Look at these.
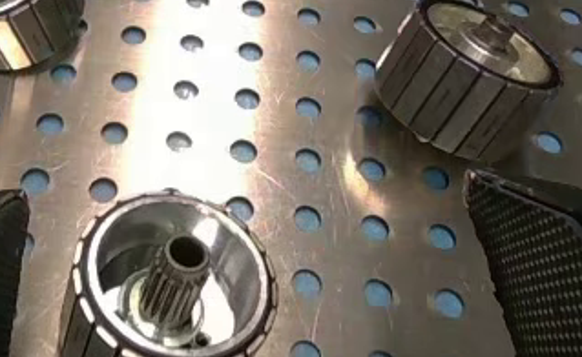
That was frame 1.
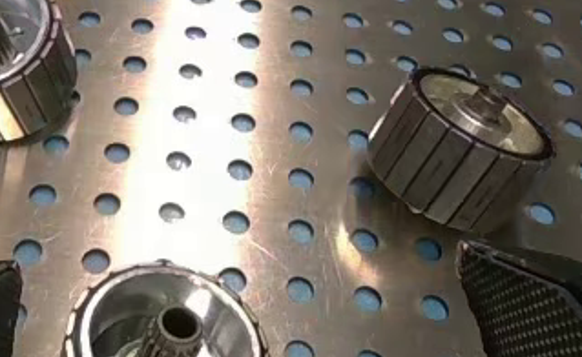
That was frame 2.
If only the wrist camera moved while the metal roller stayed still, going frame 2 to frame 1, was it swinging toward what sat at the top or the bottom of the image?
The bottom

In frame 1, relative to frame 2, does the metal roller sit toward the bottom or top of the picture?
Top

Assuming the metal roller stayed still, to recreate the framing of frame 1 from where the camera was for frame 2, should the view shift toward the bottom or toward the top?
Toward the bottom

